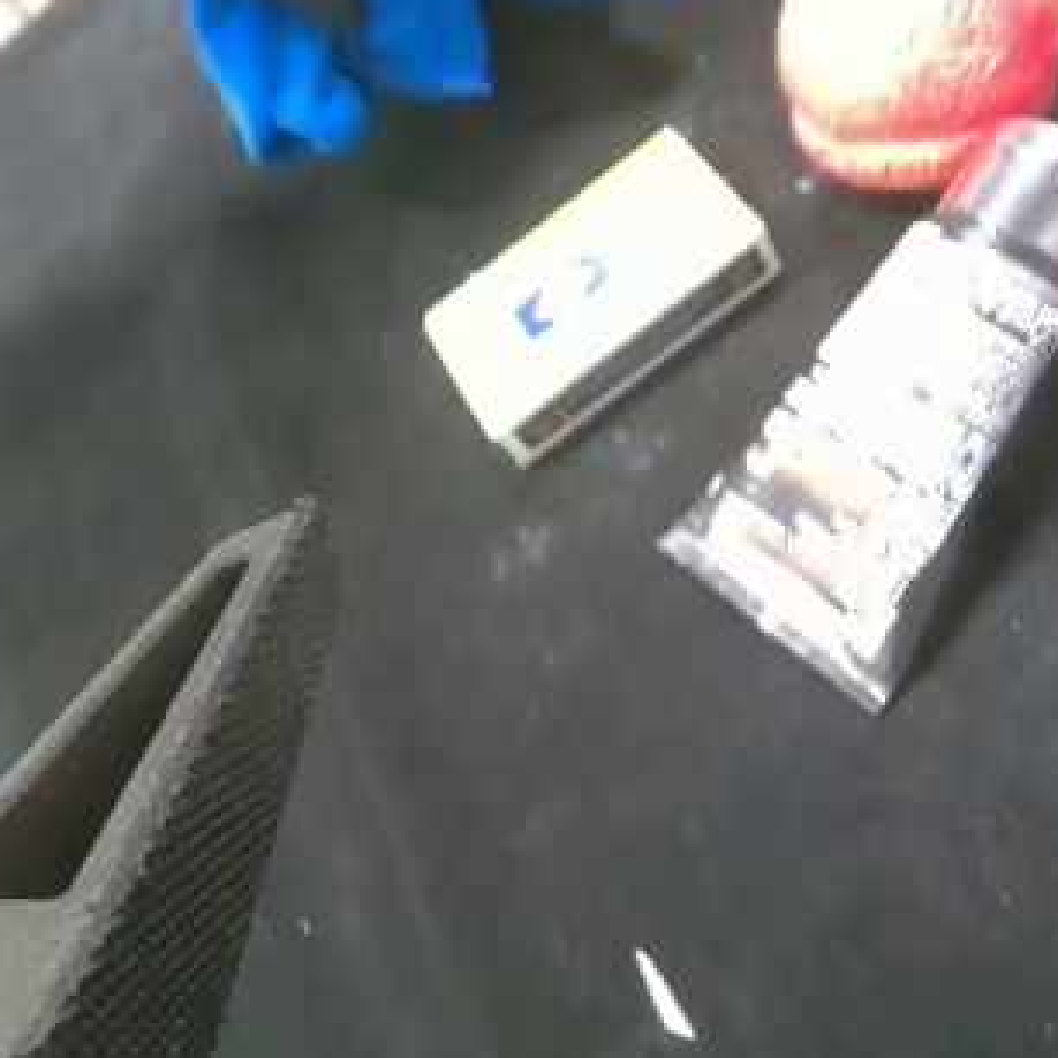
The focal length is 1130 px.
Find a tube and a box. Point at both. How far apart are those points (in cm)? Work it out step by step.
Tube: at (917, 468), depth ≈ 25.0 cm
Box: at (592, 285), depth ≈ 33.1 cm
Difference across the image ≈ 10.0 cm
Depth difference = 33.1 − 25.0 = 8.1 cm
Straight-line distance = √(difference across the image² + depth difference²) = √(10.0² + 8.1²) = 12.9 cm
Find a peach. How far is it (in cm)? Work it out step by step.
Position in the image: (921, 57)
Opposite edges: (779, 82), (1056, 82)
Span in pixels = 1056 − 779 = 277 px
Physical span ≈ 6.8 cm
Depth = focal length × physical span / span in pixels = 1130 × 6.8 / 277 = 27.7 cm
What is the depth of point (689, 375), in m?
0.32
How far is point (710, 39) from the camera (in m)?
0.38
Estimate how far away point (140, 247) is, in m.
0.48
